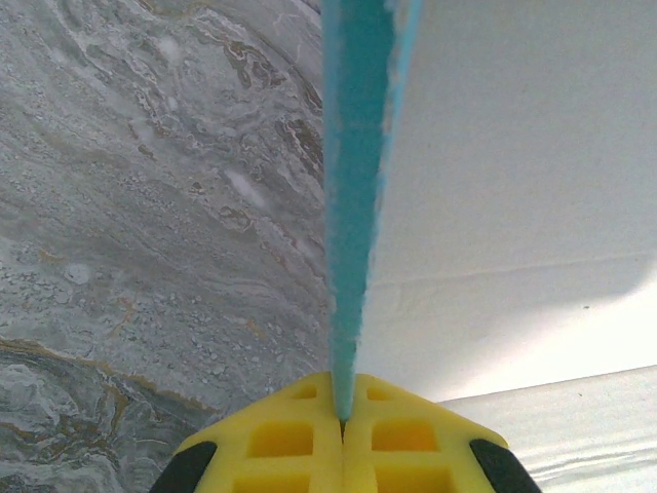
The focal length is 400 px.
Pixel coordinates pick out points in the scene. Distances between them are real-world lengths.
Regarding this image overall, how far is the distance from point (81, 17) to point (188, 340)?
0.671 ft

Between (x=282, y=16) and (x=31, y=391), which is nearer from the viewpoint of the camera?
(x=31, y=391)

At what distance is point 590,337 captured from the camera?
0.415 ft

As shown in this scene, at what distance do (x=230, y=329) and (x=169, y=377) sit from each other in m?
0.04

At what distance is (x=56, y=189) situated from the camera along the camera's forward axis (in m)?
0.20

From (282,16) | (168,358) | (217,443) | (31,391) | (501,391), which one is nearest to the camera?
(217,443)

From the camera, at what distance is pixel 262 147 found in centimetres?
29.4

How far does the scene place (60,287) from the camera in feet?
0.59

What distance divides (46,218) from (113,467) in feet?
0.38

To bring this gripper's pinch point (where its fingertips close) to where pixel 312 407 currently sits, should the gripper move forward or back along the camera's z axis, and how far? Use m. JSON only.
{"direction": "back", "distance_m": 0.019}

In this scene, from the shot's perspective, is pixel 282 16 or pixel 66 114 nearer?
pixel 66 114

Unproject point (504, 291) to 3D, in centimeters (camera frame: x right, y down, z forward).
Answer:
(4.6, 1.2, 10.8)

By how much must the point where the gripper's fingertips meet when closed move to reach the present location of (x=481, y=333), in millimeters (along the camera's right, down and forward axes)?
(42, -10, 23)

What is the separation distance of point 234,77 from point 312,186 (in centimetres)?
10.1

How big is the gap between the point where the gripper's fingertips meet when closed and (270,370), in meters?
0.15

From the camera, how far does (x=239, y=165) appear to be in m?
0.27

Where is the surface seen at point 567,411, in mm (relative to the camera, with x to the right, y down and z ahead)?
(83, 58, 141)

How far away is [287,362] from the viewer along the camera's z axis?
24.0cm

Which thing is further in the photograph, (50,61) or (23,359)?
(50,61)

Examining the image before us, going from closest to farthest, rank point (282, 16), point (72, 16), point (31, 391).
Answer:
point (31, 391) < point (72, 16) < point (282, 16)

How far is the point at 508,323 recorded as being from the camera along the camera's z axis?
11.6 cm

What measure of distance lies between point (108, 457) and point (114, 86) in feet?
0.65

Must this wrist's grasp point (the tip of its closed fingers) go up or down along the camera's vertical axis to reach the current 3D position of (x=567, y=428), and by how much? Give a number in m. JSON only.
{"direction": "down", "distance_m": 0.030}

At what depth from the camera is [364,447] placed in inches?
2.41

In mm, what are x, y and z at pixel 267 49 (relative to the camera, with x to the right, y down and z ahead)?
(-56, -168, 341)

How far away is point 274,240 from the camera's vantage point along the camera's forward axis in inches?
10.57

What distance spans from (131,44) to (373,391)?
27.3 cm
